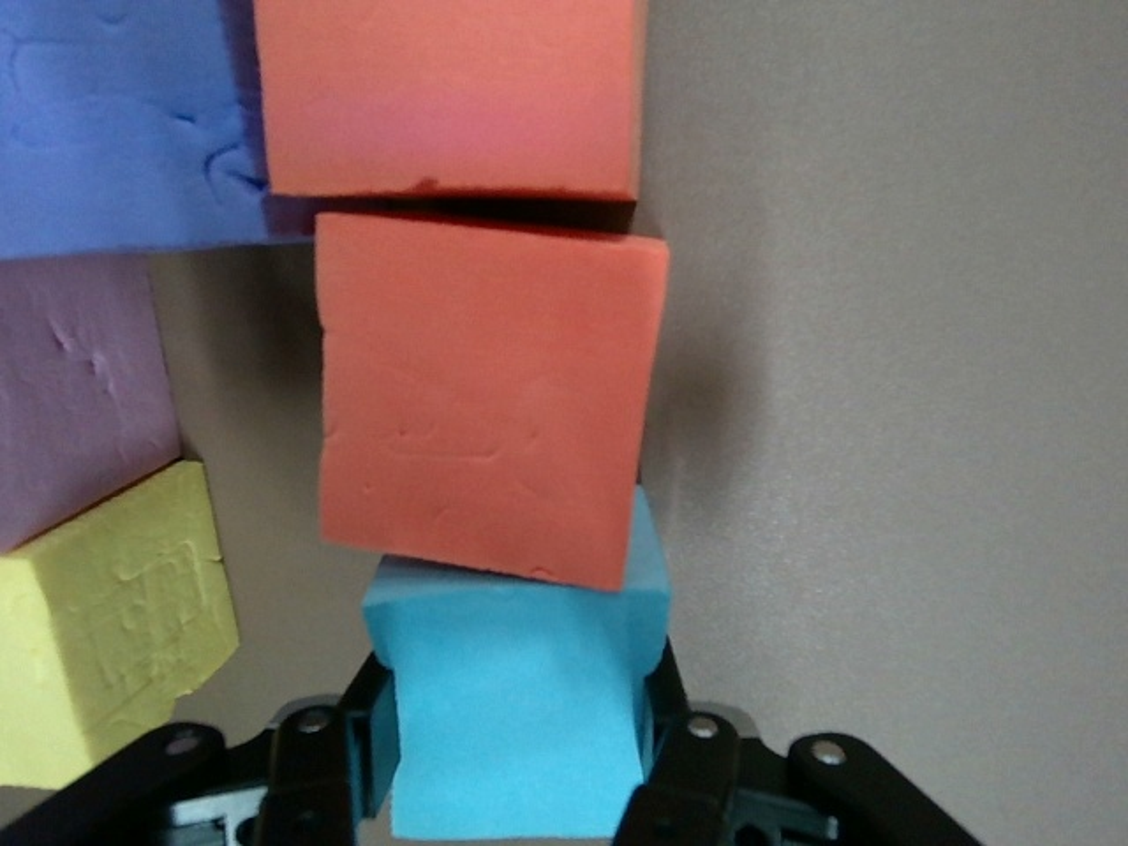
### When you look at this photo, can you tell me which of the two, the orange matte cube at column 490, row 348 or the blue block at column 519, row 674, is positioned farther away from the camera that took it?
blue block

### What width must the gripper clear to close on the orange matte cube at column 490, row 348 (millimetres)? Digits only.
55

